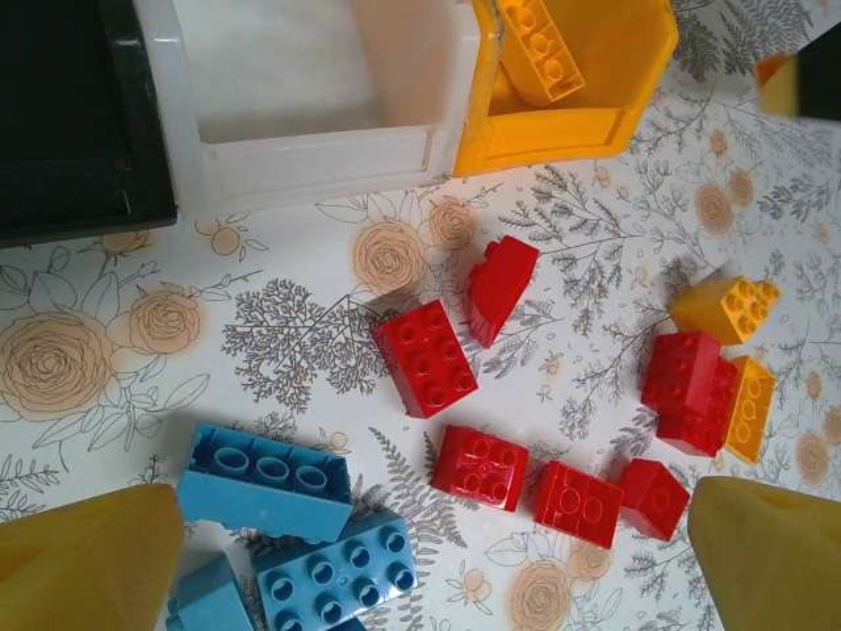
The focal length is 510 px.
Centering the claw on the white bin at pixel [296, 101] means moving it 0.064 m to the left and 0.058 m up.
Centering the claw on the orange-yellow bin at pixel [620, 40] means moving it 0.102 m to the right and 0.086 m up.
Depth-wise, along the approach, the white bin at pixel [296, 101] lies in front of the fingers by 0.195 m.
Along the tool axis, the orange-yellow bin at pixel [620, 40] sits beyond the tool tip by 0.241 m.
